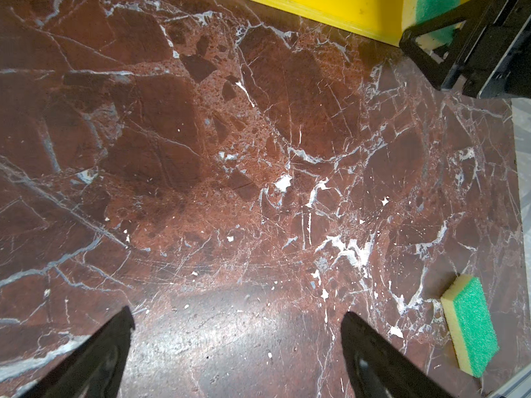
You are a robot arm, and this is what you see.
gripper tip distance to the marble at (215, 165) (inches) = 5.3
the green sponge at (467, 317) left-right offset (inches; count right as positive) = +13.1
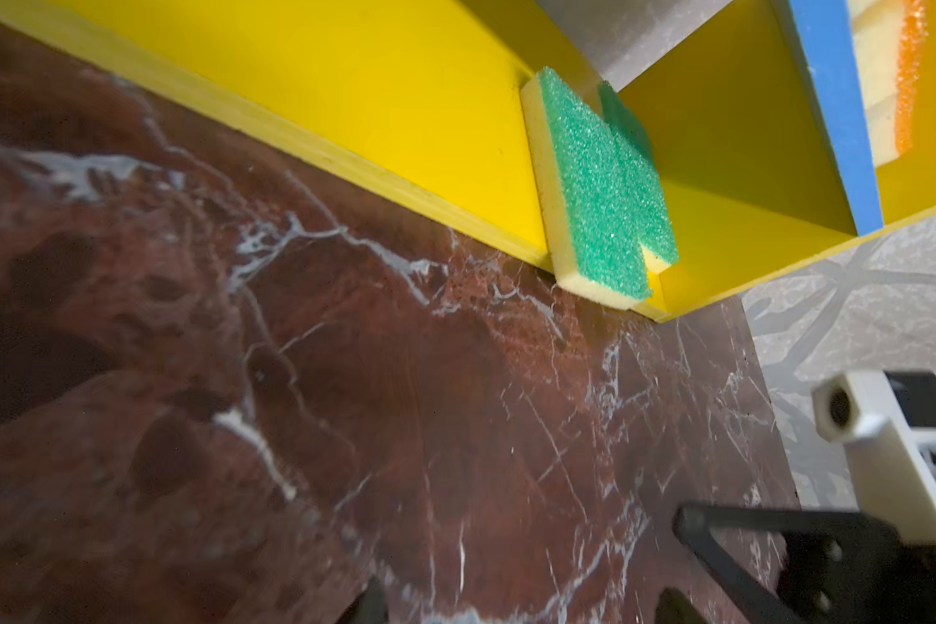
gripper tip distance to the marble at (248, 395) (inches) = 3.4
the green sponge at (648, 211) left-right offset (inches; count right as positive) = +3.5
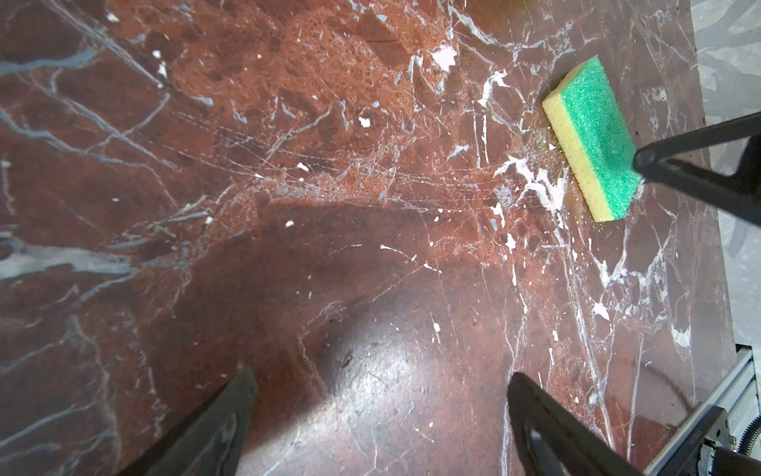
gripper tip distance to the marble at (286, 197) (inches) = 3.3
the sponge left-right offset (inches; use signs: + is right) = +6.5
